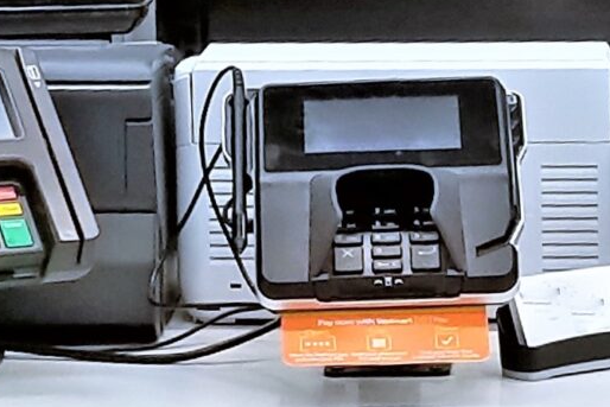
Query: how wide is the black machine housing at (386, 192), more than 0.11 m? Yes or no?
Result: yes
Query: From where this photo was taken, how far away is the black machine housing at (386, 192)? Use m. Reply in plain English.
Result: It's roughly 1.52 m from the lens.
